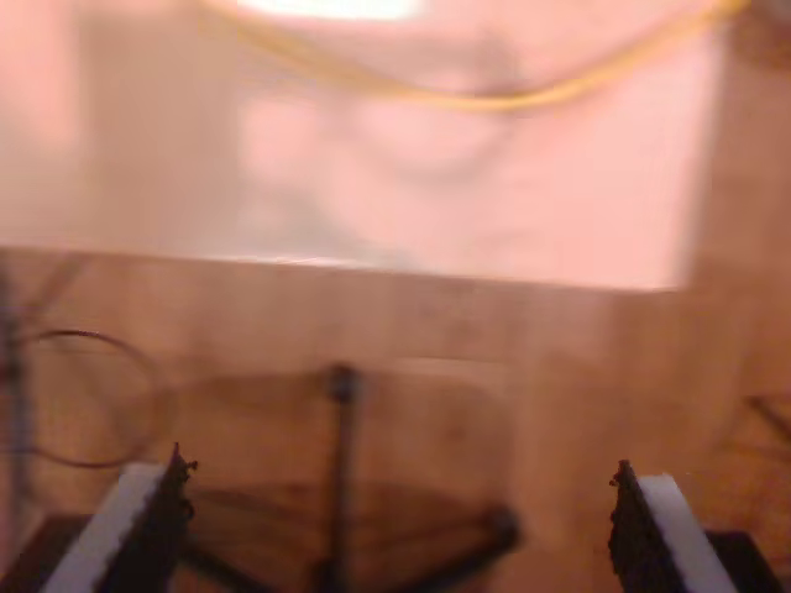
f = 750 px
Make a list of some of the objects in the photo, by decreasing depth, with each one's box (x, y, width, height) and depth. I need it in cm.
black tripod stand: [183, 366, 336, 227]; 33.3 cm
yellow cable: [201, 0, 548, 111]; 24.3 cm

